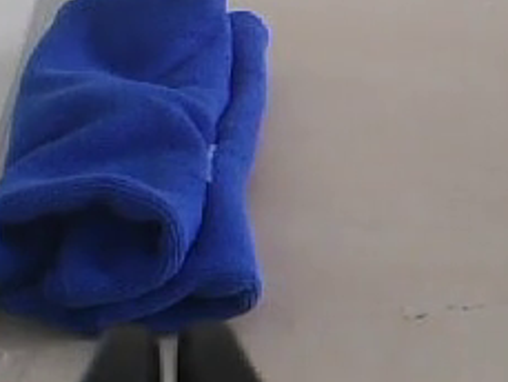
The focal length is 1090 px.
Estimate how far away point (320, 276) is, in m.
0.355
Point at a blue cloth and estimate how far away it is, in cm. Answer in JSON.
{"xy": [112, 220], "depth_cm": 32.9}
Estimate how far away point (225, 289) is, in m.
0.326
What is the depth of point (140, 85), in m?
0.377
